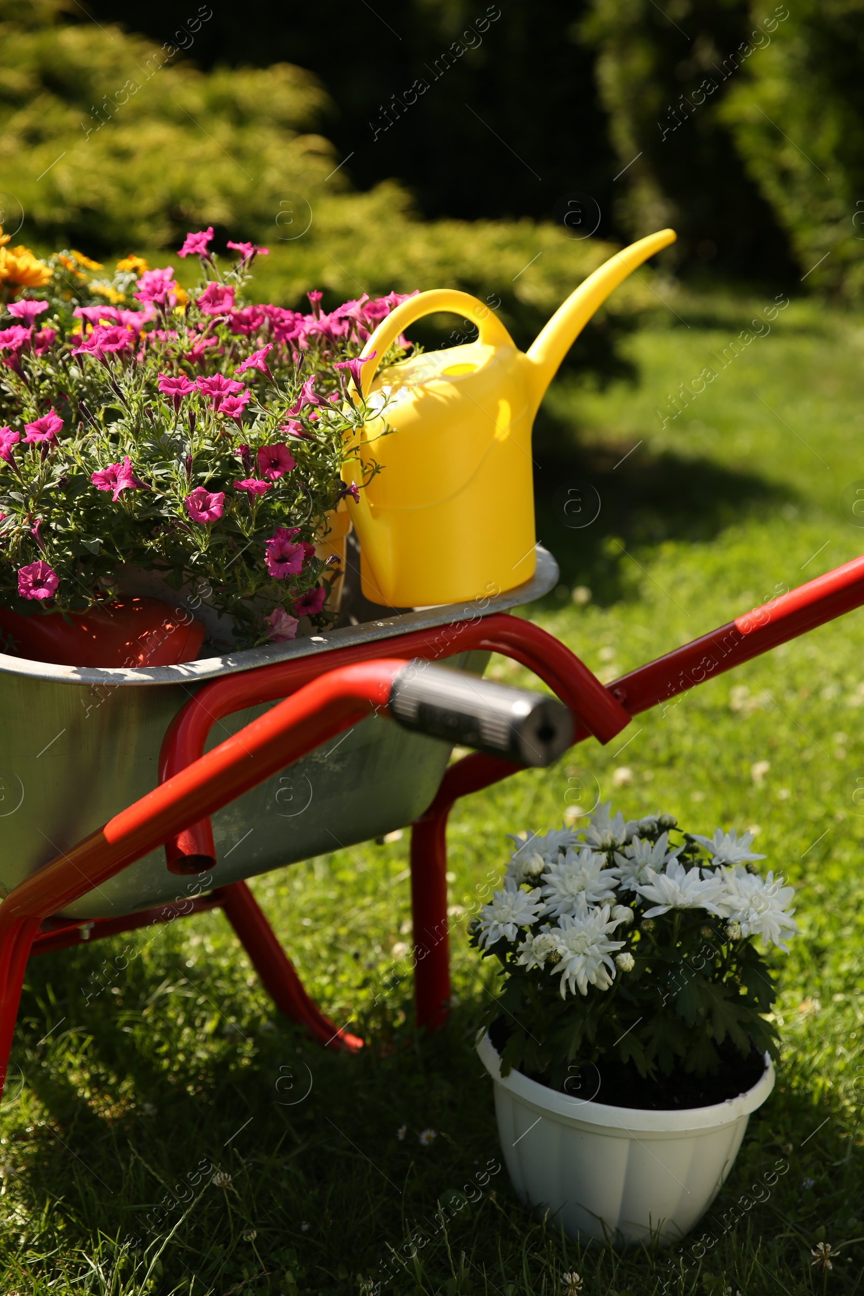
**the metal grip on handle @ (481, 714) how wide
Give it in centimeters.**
about 3 centimeters

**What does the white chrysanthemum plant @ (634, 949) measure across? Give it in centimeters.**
about 24 centimeters

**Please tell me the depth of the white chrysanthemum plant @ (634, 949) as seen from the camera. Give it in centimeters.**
about 130 centimeters

